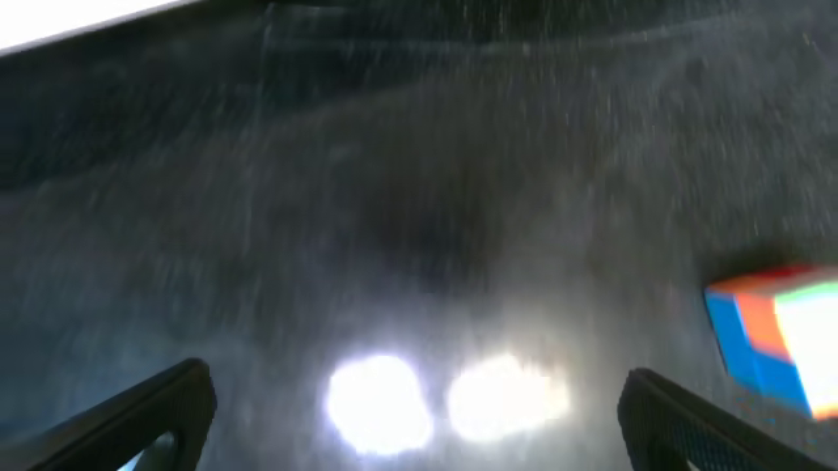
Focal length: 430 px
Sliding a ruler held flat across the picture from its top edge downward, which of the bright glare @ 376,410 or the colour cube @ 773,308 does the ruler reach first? the colour cube
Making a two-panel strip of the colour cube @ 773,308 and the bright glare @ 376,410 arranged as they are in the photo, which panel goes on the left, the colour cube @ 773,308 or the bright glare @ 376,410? the bright glare
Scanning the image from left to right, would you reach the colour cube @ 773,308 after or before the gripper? after
